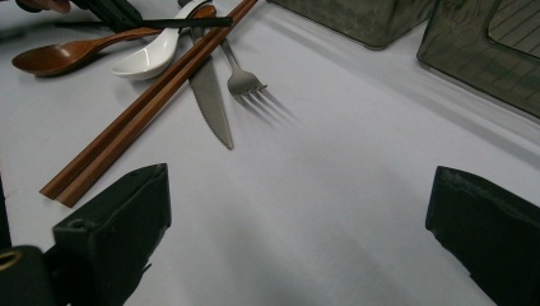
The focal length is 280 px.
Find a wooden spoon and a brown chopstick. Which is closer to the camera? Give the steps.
Wooden spoon: at (47, 60), depth ≈ 24.6 cm
Brown chopstick: at (92, 162), depth ≈ 17.5 cm
Compare the depths: 17.5 < 24.6
Closer to the camera: brown chopstick
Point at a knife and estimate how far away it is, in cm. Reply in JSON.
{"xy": [203, 79], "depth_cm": 21.4}
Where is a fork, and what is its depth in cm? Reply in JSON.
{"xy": [245, 84], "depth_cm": 20.4}
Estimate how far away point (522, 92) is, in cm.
15.4
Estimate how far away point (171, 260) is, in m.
0.13
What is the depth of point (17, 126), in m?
0.21
